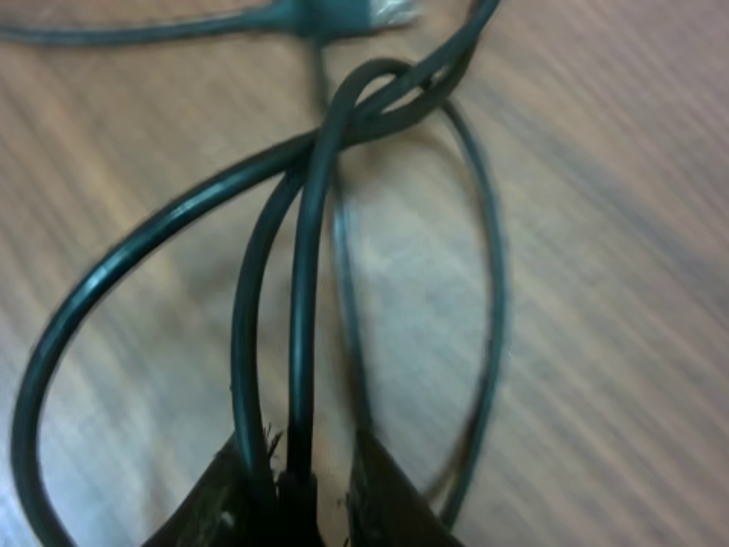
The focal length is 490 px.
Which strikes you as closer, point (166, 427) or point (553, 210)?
point (166, 427)

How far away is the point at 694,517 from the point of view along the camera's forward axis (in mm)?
140

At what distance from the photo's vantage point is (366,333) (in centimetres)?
13.5

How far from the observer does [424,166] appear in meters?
0.144

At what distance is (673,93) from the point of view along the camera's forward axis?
157mm

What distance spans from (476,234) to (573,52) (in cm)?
6.5

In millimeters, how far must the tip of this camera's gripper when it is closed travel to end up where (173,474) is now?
53

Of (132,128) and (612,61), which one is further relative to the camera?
(612,61)

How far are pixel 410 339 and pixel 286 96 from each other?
0.078m

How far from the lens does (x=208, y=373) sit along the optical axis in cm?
12.8

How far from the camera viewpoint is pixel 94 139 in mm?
133

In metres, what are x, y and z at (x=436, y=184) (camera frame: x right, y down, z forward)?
(0.020, -0.025, 0.143)

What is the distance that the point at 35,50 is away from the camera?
13.4 cm

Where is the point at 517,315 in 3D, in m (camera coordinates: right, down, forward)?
(0.042, 0.012, 0.141)

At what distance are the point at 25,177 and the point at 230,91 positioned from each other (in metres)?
0.063

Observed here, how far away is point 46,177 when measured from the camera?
13.0cm

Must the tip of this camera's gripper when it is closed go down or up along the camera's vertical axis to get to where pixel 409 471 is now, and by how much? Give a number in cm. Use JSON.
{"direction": "down", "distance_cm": 1.8}

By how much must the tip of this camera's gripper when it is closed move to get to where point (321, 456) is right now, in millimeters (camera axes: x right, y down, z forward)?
(-2, 14, 34)

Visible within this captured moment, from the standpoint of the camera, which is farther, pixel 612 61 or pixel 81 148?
pixel 612 61

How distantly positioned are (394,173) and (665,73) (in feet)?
0.294

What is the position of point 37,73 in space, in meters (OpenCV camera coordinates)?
(-0.095, -0.058, 0.133)

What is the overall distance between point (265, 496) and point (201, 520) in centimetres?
1.5

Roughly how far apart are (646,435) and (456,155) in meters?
0.093

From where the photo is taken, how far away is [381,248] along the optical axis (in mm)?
139

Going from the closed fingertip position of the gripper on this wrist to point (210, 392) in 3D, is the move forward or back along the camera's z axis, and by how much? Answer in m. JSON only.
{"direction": "forward", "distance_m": 0.033}
